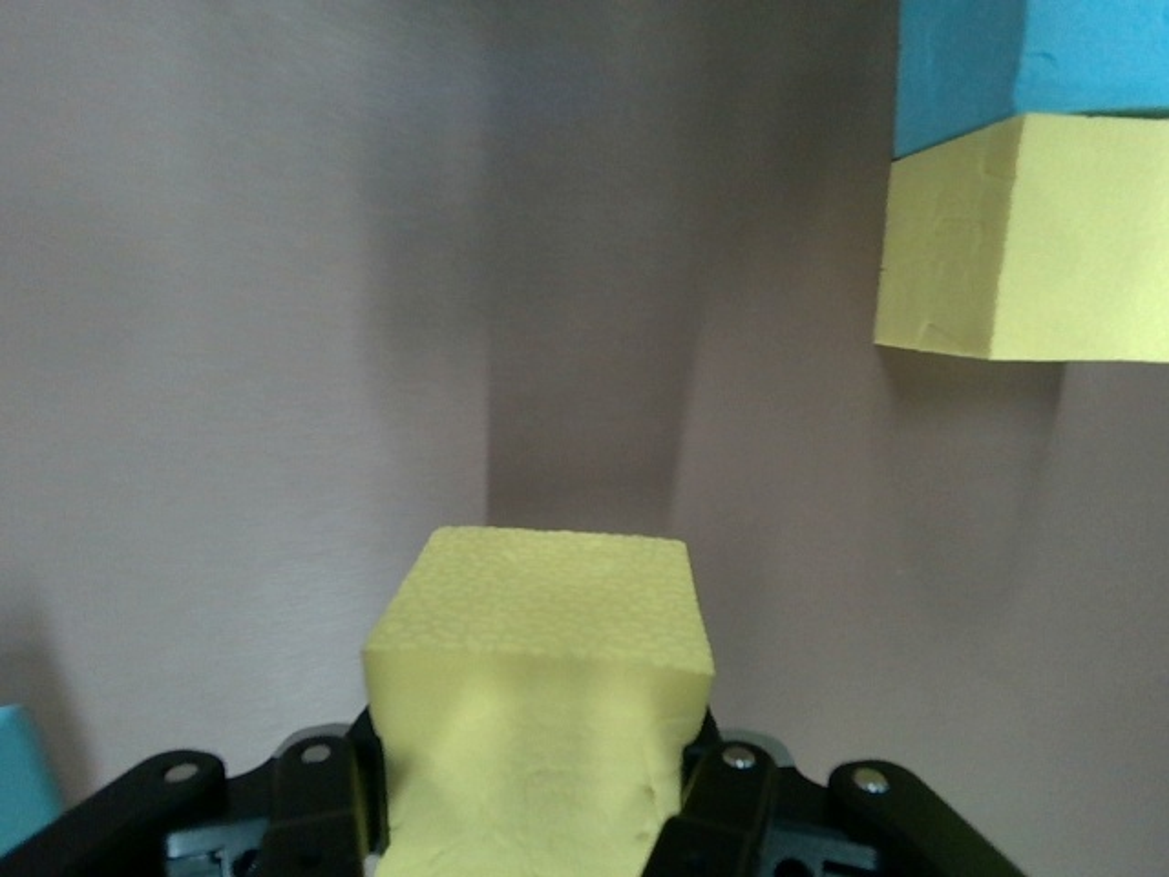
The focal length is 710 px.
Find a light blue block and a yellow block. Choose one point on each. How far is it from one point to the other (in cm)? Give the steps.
Light blue block: pixel (983, 63), depth: about 18.2 cm
Yellow block: pixel (1029, 223), depth: about 17.4 cm
Offset in the image plane: about 4.5 cm
Depth offset = 18.2 - 17.4 = 0.8 cm
Total distance = sqrt(offset in the image plane^2 + depth offset^2) = sqrt(4.5^2 + 0.8^2) = 4.6 cm
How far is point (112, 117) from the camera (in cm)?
18.8
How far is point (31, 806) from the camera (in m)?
0.221
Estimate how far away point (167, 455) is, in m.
0.210
